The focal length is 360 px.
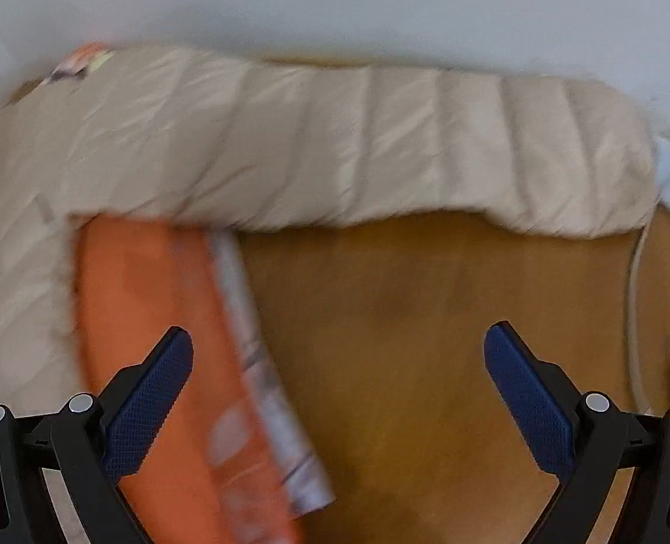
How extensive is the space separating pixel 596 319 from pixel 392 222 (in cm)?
14.2

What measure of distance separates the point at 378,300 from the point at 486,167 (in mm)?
110

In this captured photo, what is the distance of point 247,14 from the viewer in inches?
10.13

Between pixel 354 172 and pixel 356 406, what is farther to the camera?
pixel 354 172

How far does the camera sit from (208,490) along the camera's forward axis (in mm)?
138

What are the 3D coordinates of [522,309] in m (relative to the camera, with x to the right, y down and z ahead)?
(0.104, 0.022, 0.179)

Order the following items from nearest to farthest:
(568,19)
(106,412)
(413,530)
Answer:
(106,412) < (413,530) < (568,19)

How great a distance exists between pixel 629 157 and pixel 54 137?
489mm

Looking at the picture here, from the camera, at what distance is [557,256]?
7.45 inches

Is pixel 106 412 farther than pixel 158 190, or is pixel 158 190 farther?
pixel 158 190

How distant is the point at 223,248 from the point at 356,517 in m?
0.164

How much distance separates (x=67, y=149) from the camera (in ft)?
0.689

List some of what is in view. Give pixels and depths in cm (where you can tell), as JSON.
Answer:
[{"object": "orange patterned cloth", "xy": [154, 325], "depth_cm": 18.0}, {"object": "cable", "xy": [631, 301]}, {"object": "wooden table", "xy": [430, 325], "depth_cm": 17.9}]

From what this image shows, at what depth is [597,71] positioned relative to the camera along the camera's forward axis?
20.0 cm

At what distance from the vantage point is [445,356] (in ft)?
0.565

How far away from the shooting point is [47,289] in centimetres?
16.9

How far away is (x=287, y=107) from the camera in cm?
23.1

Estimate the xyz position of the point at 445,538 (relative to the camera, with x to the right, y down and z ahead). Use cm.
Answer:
(5.3, 13.2, 13.2)
